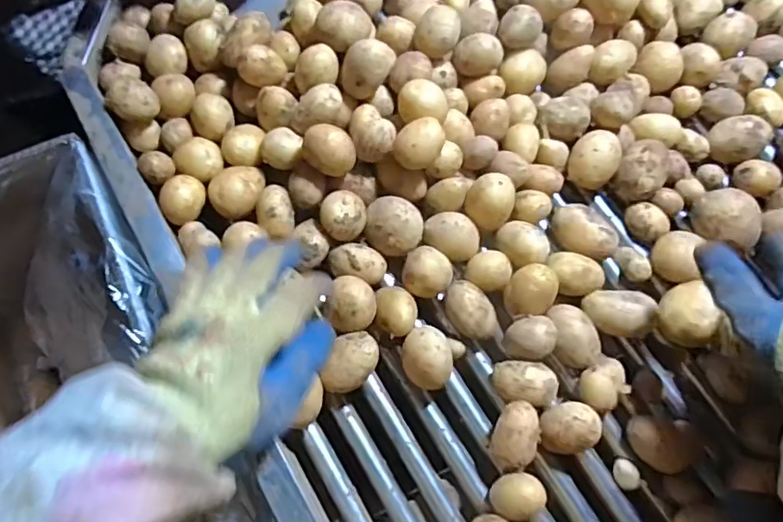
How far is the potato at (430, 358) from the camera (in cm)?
46.5
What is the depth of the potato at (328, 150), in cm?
48.5
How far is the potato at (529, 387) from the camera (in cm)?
46.6
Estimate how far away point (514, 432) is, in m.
0.430
